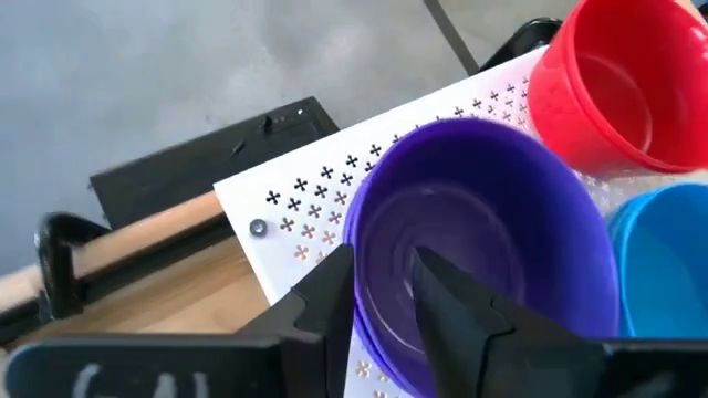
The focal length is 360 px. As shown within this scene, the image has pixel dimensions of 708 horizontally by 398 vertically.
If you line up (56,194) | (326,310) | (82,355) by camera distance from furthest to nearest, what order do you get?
(56,194) > (326,310) > (82,355)

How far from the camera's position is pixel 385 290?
0.169m

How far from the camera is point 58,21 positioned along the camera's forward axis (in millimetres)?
1164

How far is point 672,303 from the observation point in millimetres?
210

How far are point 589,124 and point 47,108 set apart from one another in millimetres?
1431

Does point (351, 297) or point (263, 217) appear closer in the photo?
point (351, 297)

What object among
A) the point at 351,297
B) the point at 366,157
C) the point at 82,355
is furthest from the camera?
the point at 366,157

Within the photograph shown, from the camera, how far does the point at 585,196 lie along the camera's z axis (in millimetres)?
161

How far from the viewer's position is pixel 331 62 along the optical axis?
1369mm

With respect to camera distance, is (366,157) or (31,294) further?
(31,294)

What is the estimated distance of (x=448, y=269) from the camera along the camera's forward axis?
0.287 feet

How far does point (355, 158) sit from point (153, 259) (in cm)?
20.9

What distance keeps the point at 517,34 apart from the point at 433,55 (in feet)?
3.556

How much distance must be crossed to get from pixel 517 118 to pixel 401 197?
11.4 cm

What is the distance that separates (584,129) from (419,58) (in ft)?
4.571

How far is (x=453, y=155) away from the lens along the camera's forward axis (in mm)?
170

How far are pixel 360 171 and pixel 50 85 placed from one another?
1.371m

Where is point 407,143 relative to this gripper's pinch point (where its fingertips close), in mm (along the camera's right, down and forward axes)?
(11, -43, 37)

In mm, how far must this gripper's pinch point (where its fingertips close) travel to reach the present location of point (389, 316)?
66

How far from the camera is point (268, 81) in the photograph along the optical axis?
128.9cm

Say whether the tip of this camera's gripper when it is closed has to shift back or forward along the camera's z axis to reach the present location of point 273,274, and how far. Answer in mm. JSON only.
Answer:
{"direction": "forward", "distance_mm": 65}

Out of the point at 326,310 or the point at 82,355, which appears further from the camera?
the point at 326,310

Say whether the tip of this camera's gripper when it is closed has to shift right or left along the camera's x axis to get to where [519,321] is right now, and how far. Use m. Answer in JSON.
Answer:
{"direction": "right", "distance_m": 0.019}

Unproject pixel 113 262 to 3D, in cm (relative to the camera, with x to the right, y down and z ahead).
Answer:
(-19.6, 4.9, 28.6)

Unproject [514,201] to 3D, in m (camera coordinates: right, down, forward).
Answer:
(0.080, 0.000, 0.180)

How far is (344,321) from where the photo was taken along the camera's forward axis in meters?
0.078

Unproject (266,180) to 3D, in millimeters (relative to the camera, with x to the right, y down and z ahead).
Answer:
(-46, -11, 182)
